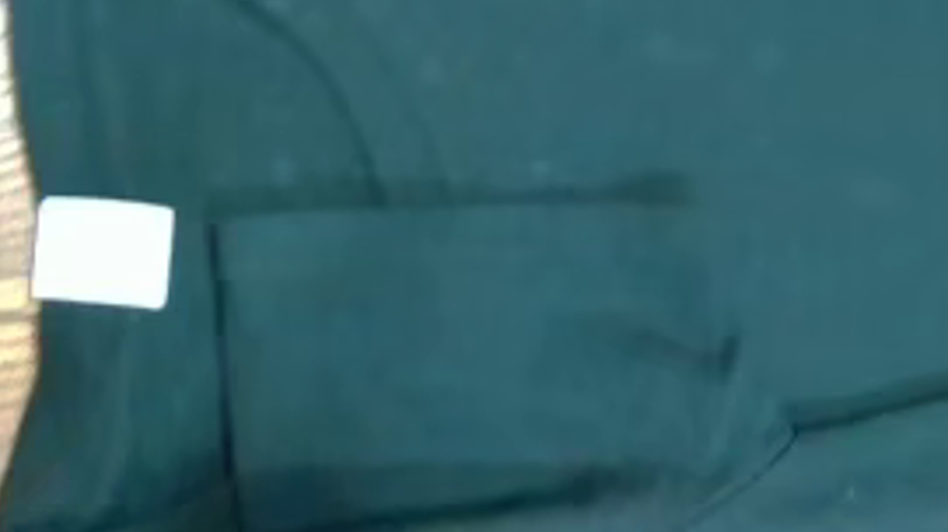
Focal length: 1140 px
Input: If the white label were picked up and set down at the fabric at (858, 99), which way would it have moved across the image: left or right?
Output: right
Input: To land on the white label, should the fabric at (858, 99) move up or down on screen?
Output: down
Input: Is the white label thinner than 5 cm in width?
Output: yep
